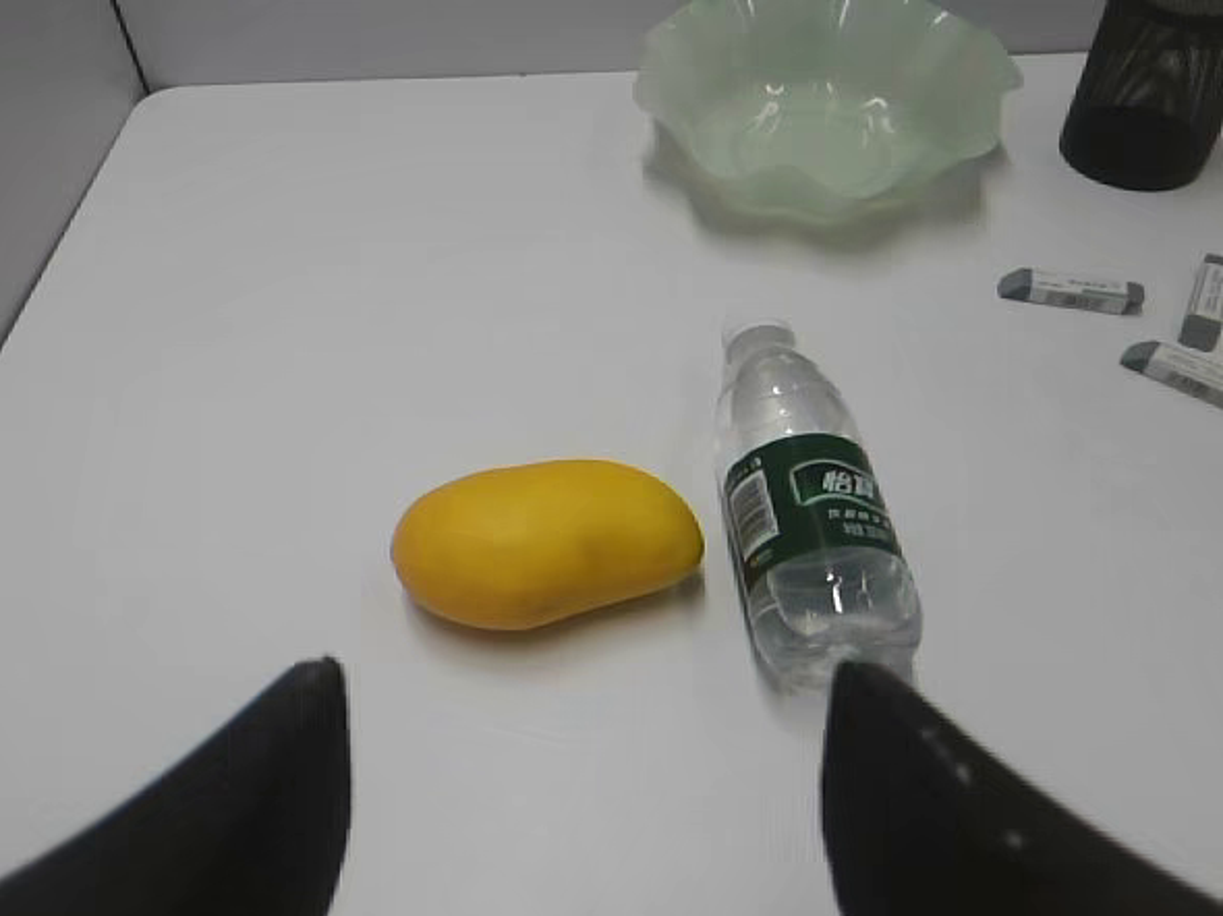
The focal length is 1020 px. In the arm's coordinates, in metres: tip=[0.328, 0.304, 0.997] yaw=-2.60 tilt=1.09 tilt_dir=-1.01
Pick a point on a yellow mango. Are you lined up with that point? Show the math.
Yellow mango: pixel (542, 541)
Where the gripper would land, going straight down: below the picture
Offset right in the picture ≈ -0.015 m
Offset up in the picture ≈ 0.170 m
Picture right, in the arm's axes = (cos(yaw), sin(yaw)) = (cos(-2.60), sin(-2.60)) = (-0.857, -0.516)
Picture up, in the arm's axes = (-sin(yaw), cos(yaw)) = (0.516, -0.857)
Move = offset right · picture right + offset up · picture up = -0.015 · (-0.857, -0.516) + 0.170 · (0.516, -0.857) = (0.101, -0.138) m
Goal = tip + move = (0.328, 0.304) + (0.101, -0.138) = (0.429, 0.166) m
Length of the move = √(0.101² + (-0.138)²) = 0.171 m
Lined up (within 0.02 m)? 0.171 ≥ 0.02, so no
